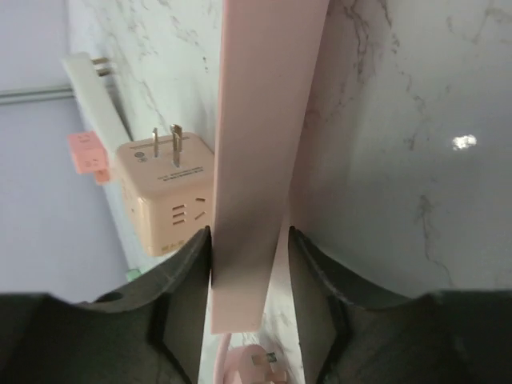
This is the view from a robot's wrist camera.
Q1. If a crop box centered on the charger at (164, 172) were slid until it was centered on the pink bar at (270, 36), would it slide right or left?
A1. right

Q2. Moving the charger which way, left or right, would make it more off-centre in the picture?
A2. left

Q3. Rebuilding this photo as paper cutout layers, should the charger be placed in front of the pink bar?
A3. no

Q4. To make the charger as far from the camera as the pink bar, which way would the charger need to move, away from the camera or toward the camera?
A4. toward the camera

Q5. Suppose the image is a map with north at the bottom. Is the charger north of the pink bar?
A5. yes

